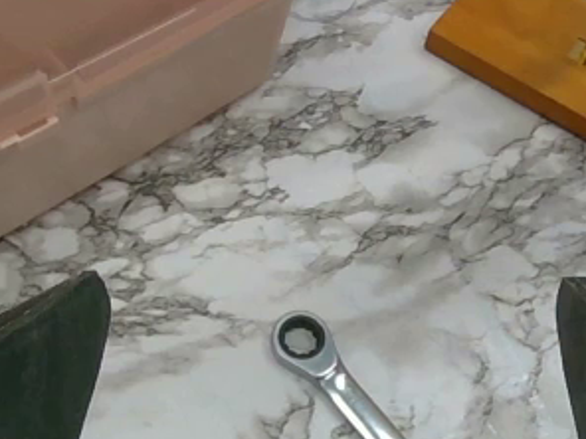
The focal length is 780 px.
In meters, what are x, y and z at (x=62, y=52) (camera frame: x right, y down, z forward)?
(-0.104, -0.076, 0.362)

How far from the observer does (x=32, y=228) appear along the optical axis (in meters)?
0.457

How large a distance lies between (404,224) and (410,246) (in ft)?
0.051

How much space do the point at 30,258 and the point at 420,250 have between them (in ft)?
0.743

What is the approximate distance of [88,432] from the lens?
401 mm

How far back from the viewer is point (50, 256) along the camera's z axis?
44.9 centimetres

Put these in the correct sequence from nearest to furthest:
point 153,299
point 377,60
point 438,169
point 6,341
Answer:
point 6,341 → point 153,299 → point 438,169 → point 377,60

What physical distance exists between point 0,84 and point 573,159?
1.218 ft

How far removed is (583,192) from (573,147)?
39 millimetres

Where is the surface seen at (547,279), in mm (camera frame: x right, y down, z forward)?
(160, 38, 476)

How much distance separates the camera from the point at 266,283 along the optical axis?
454mm

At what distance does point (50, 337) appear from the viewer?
5.04 inches

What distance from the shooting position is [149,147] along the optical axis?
18.98 inches

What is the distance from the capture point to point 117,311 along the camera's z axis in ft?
1.431

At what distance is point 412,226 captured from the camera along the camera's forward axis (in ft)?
1.594

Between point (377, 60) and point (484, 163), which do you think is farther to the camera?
point (377, 60)

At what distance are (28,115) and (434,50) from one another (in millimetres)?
310

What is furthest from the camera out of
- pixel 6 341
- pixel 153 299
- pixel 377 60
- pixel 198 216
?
pixel 377 60

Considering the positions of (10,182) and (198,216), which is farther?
(198,216)

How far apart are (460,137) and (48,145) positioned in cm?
27.1

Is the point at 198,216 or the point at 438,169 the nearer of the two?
the point at 198,216

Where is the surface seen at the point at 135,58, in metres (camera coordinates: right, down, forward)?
(-0.076, -0.079, 0.385)

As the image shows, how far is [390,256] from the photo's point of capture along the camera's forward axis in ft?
1.551
